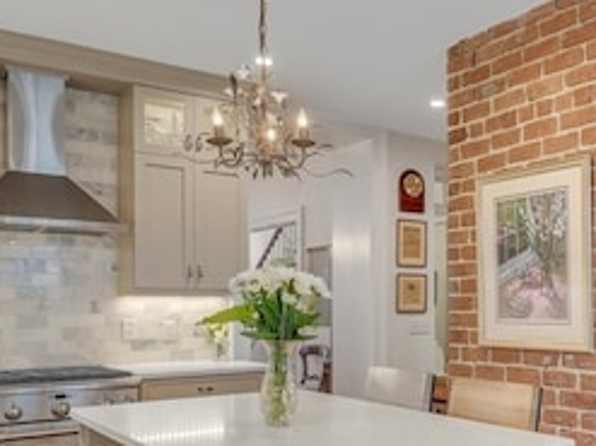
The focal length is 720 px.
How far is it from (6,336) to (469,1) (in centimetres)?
297

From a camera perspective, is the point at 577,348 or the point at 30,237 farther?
the point at 30,237

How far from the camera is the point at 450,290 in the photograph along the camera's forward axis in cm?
360

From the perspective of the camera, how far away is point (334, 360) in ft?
19.1

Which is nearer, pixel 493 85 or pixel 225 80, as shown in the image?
pixel 493 85

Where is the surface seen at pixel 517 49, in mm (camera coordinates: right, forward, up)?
(1025, 3295, 796)

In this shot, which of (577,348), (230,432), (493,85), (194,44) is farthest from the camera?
(194,44)

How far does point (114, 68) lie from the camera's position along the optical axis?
4.31 metres

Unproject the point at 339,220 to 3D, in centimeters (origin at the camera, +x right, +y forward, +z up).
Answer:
(37, 598, 1)

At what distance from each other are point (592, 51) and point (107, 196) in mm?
2886

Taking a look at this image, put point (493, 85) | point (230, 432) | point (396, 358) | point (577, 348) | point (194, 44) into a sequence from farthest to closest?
point (396, 358), point (194, 44), point (493, 85), point (577, 348), point (230, 432)

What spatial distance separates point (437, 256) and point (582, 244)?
3.37m

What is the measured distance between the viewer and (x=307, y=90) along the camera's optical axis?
4707 mm

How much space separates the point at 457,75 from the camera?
3684mm

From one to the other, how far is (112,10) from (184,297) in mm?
1723

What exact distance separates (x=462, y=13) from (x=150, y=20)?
58.1 inches

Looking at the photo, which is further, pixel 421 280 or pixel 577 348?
pixel 421 280

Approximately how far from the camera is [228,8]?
3.51 metres

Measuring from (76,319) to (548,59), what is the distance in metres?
2.95

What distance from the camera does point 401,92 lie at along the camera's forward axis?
180 inches

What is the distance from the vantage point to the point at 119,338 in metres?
4.46

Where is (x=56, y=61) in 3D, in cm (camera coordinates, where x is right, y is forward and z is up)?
(-120, 415, 81)

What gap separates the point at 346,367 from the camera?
5675 mm
